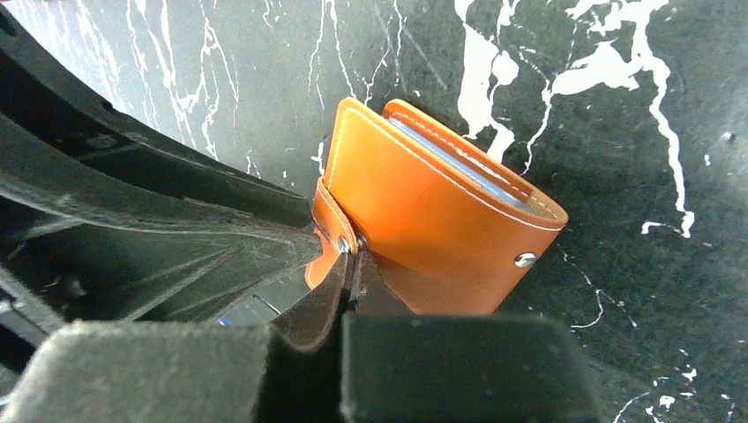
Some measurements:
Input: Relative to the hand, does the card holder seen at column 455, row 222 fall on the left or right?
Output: Easy: right.
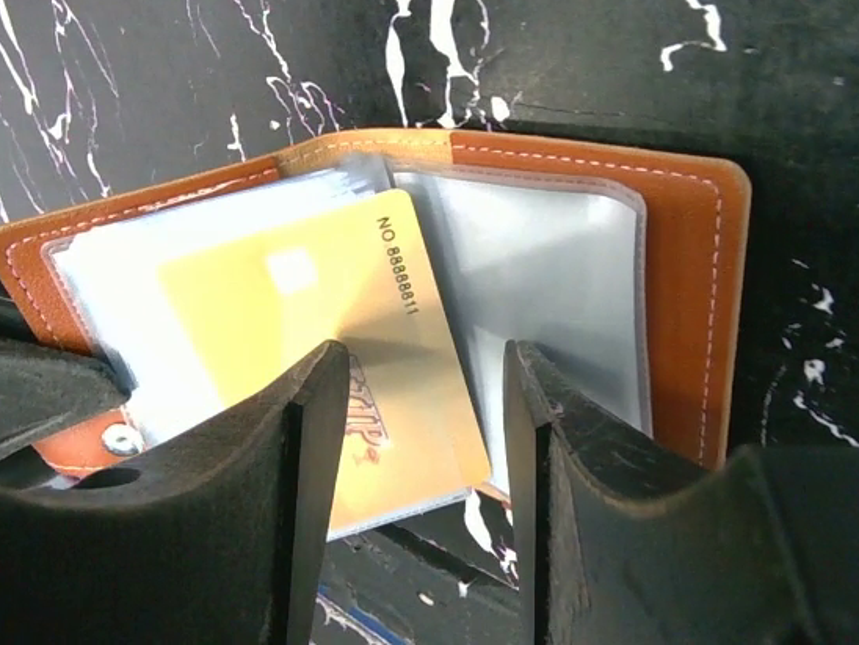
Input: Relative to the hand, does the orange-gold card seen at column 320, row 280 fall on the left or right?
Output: Easy: left.
